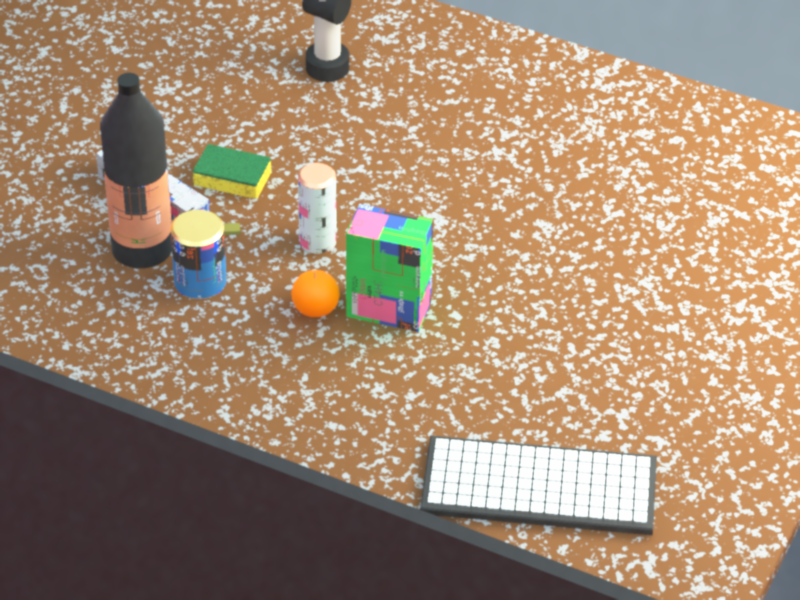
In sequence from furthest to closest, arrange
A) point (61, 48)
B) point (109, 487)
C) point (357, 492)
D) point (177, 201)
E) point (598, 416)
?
1. point (61, 48)
2. point (177, 201)
3. point (598, 416)
4. point (109, 487)
5. point (357, 492)

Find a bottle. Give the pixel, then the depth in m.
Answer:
(136, 177), 3.445 m

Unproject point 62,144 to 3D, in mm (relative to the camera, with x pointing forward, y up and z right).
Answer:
(3756, 233, -506)

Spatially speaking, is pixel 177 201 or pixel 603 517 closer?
pixel 603 517

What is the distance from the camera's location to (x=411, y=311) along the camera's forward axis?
345.6cm

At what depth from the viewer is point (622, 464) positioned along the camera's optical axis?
10.797ft

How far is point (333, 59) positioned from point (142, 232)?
19.88 inches

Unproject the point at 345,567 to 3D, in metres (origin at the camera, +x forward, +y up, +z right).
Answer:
(3.018, -0.322, -0.066)

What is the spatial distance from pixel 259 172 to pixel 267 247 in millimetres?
132

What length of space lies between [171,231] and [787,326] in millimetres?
868

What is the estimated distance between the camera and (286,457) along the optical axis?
3312 millimetres

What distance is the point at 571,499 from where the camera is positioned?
3.24m

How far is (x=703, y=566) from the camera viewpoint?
10.456 feet

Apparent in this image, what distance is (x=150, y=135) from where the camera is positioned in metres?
3.41

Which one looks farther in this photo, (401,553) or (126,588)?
(126,588)

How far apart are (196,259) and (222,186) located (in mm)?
240

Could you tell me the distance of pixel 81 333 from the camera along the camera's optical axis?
3.47m

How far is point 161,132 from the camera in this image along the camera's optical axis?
3.43 metres
